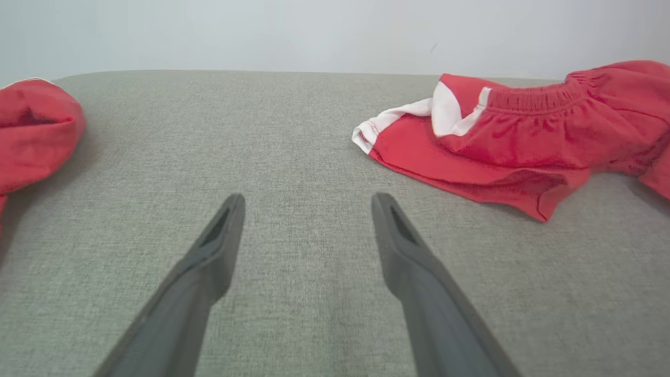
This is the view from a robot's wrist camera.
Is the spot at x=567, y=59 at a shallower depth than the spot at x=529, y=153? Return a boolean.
false
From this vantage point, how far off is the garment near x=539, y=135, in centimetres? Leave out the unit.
23.3
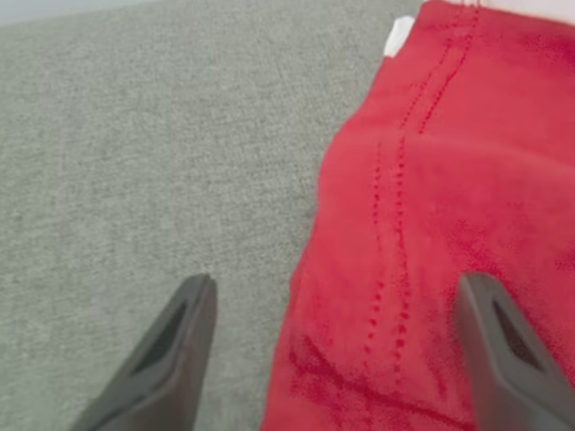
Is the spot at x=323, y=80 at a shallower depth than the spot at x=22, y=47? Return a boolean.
true
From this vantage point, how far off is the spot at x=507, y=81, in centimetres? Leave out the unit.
16.7
